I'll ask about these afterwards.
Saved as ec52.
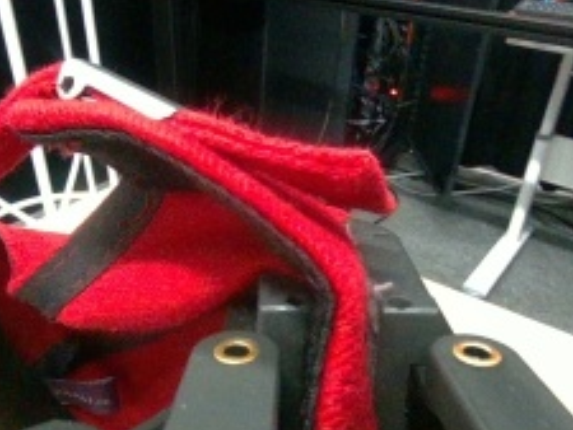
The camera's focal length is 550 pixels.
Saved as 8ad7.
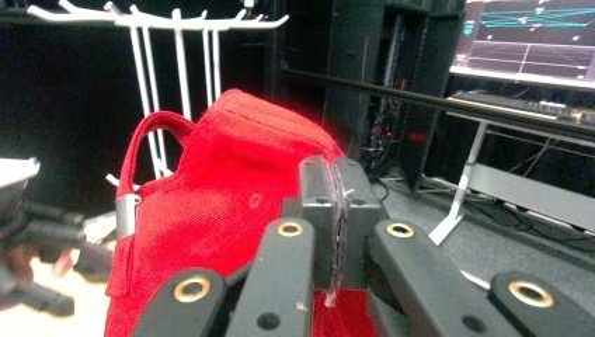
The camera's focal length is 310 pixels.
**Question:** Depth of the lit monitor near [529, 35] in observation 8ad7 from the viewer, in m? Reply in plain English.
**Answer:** 1.30 m, roughly.

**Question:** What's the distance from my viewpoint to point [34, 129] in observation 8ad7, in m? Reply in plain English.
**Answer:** 0.84 m.

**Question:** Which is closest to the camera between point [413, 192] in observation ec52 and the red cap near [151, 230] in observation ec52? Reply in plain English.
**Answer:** The red cap near [151, 230] in observation ec52.

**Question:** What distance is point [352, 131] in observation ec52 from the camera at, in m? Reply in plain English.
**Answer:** 1.96 m.

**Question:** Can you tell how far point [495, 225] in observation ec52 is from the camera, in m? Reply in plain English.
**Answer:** Looks like 1.95 m.

